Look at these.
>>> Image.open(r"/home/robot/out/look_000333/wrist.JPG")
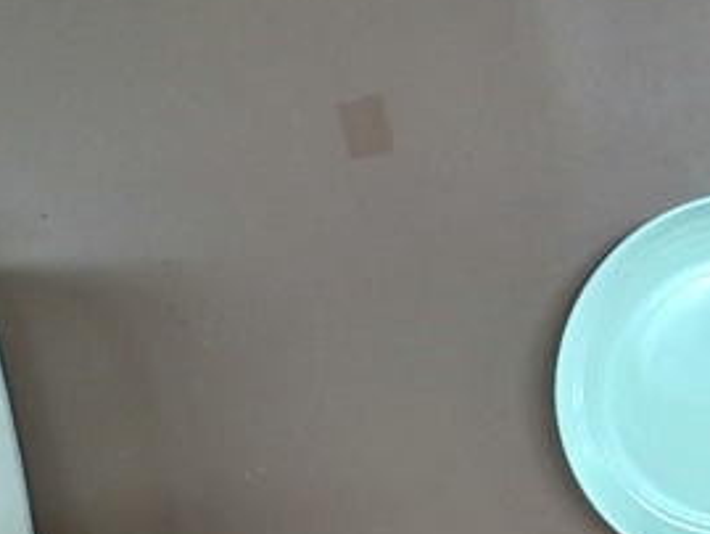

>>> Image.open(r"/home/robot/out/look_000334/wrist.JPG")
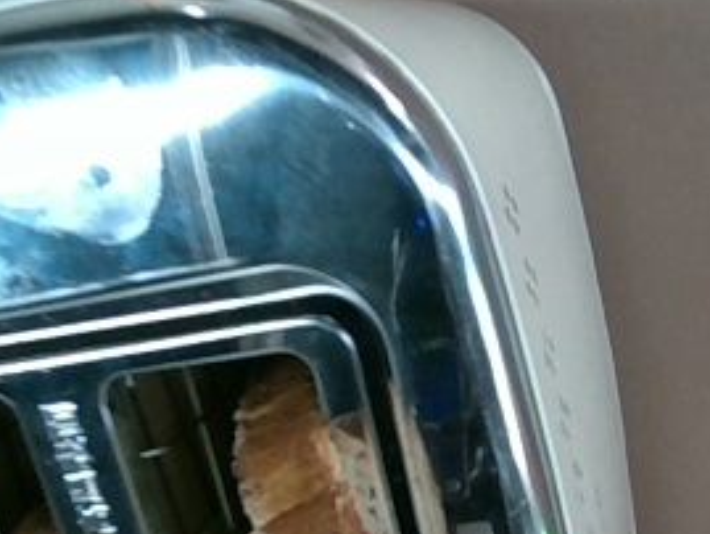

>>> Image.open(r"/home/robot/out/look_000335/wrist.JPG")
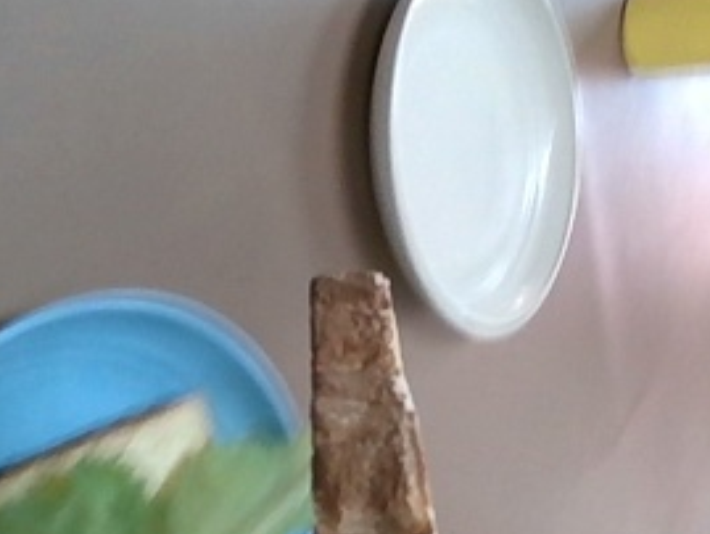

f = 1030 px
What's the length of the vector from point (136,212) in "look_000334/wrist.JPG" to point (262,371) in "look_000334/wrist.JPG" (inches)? 1.4
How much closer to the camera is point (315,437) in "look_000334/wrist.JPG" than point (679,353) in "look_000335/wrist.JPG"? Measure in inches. 28.7
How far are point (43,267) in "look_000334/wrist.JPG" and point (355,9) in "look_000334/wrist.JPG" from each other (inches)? 2.5
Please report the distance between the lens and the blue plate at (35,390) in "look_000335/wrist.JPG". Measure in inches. 13.5
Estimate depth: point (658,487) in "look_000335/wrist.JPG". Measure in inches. 33.6
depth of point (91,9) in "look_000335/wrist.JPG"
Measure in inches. 14.7
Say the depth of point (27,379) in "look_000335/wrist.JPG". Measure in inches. 13.3
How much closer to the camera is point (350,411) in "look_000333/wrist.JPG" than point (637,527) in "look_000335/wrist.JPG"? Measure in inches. 10.8
